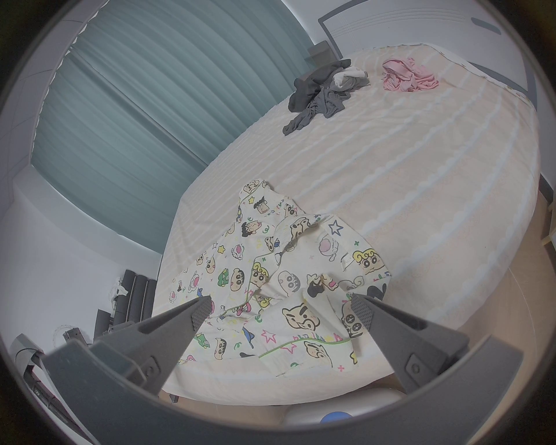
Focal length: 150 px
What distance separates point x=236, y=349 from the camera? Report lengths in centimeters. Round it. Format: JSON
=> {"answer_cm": 23}
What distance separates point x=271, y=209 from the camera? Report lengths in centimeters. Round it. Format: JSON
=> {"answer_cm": 37}
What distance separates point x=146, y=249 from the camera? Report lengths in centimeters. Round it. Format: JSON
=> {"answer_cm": 184}
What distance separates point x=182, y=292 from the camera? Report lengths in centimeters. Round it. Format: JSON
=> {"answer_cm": 42}
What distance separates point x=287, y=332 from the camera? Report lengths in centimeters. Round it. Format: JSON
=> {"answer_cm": 18}
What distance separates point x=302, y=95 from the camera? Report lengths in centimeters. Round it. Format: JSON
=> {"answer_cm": 52}
